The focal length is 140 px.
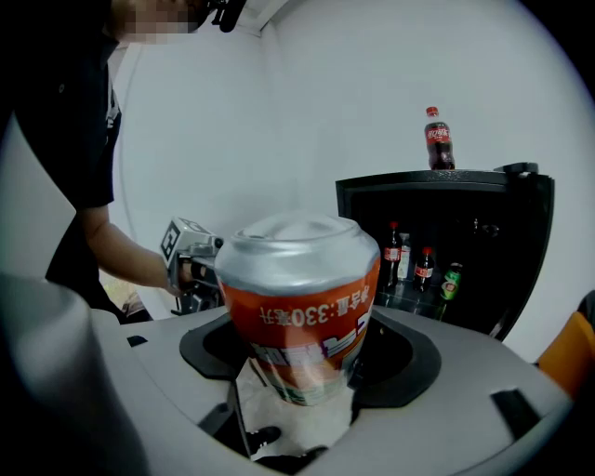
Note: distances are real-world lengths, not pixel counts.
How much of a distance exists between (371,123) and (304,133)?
386mm

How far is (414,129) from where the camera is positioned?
1.334 ft

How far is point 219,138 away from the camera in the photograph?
625mm

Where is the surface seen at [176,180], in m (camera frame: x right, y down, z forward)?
(-0.599, -0.268, 0.527)

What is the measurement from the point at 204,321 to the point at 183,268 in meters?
0.143

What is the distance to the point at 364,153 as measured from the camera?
1.900 feet

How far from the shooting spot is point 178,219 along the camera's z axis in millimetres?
173

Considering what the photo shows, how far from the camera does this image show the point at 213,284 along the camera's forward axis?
0.162 m

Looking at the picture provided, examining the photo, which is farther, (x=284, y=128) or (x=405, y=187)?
(x=284, y=128)

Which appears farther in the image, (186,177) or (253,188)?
(253,188)

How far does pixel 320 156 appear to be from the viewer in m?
0.721

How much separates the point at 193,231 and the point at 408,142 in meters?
0.782

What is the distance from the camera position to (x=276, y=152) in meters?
0.862

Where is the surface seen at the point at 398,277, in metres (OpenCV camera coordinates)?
(0.365, 0.154, 0.446)

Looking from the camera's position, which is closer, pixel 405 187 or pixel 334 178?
pixel 405 187

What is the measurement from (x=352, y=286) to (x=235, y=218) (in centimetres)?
80.8

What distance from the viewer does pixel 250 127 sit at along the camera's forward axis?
71.8cm
